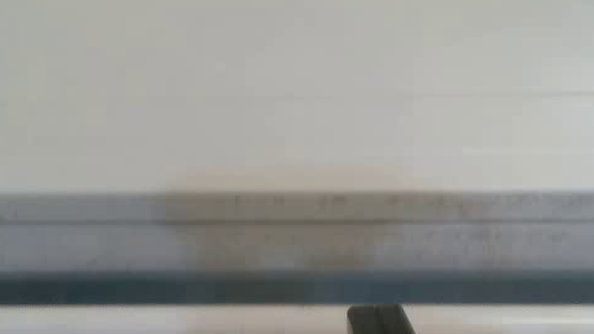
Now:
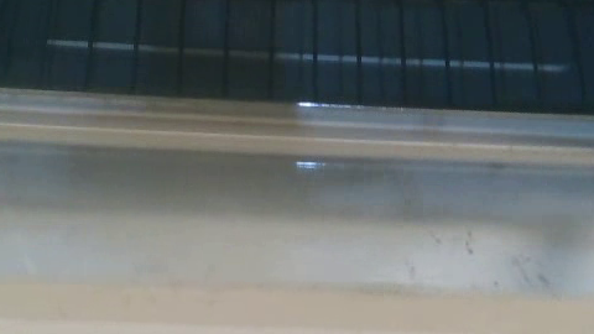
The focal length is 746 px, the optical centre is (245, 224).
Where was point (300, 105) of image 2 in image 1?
out of view
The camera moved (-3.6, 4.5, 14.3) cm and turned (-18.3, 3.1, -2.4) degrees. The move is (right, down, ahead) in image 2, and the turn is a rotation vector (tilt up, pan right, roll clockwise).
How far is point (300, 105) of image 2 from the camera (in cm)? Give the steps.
Same point in image 1: out of view, so can't triangulate
Depth ≈ 37.8 cm
